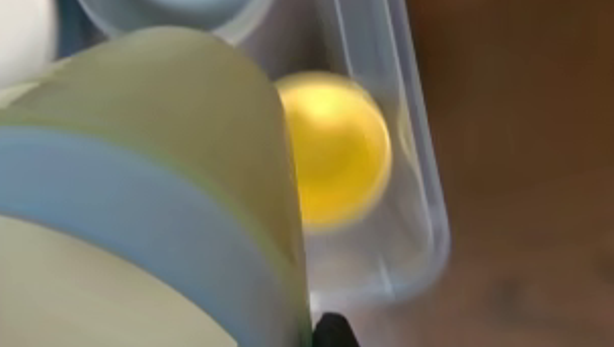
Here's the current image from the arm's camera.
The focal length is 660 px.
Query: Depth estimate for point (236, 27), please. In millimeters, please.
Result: I'd say 391 mm.
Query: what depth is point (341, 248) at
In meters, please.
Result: Looks like 0.332 m.
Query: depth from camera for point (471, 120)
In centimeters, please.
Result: 42.8 cm or so.
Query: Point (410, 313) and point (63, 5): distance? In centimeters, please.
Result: Close to 28.7 cm.
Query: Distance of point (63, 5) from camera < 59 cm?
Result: yes
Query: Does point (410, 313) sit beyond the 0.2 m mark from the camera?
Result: yes
